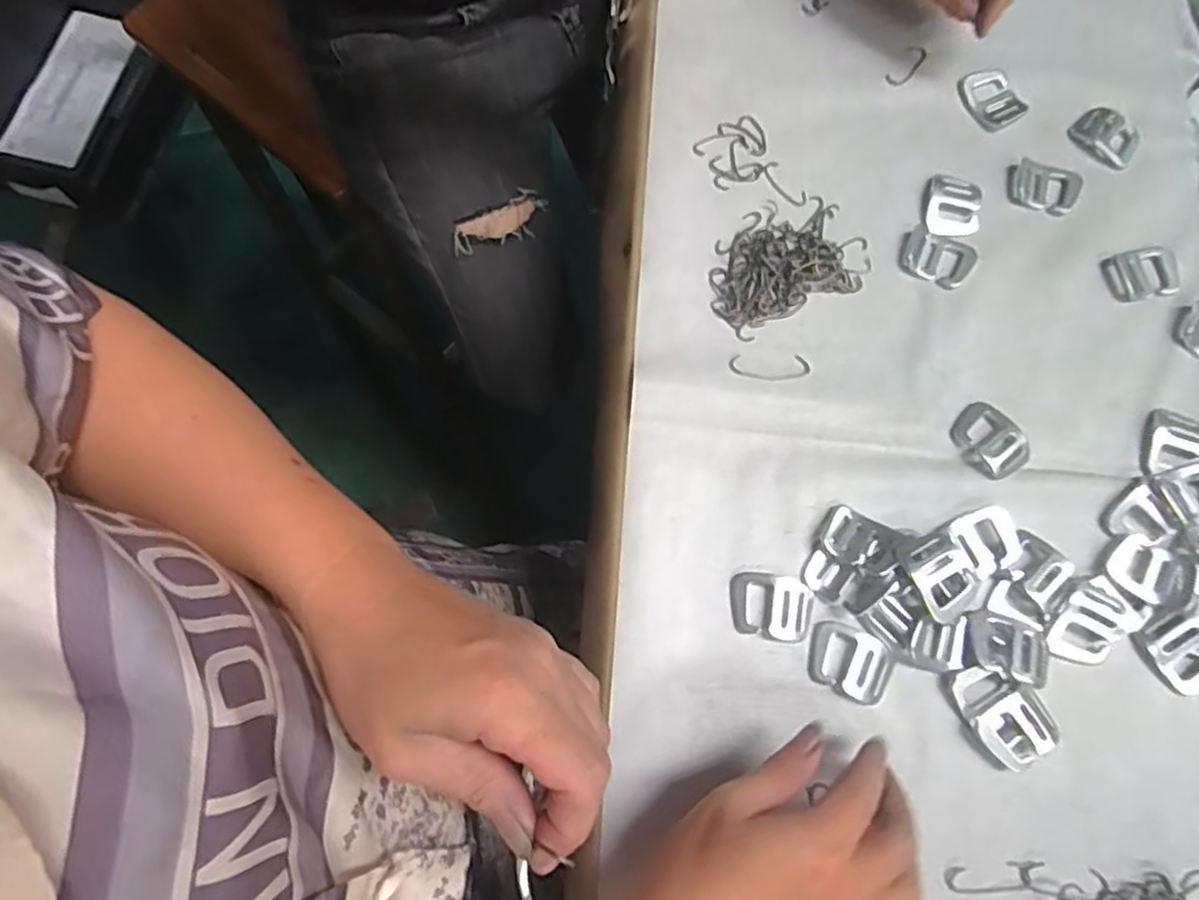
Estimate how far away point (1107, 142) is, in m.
0.469
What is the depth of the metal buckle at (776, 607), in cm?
38.5
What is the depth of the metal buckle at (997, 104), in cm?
47.9
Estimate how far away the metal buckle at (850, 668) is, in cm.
37.7
